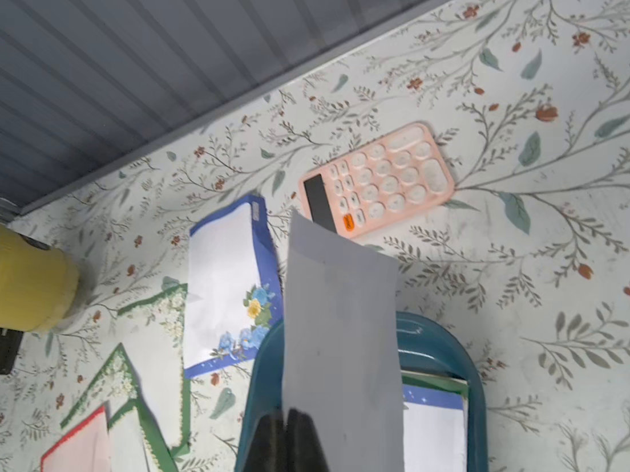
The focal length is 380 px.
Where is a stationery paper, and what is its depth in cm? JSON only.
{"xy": [235, 300], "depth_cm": 41.2}
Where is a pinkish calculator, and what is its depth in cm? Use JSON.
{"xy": [380, 184], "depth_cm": 37.4}
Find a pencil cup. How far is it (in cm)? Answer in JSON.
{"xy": [15, 288], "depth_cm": 45.9}
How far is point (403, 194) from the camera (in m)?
0.359
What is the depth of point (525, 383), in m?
0.271
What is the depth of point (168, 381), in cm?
42.4
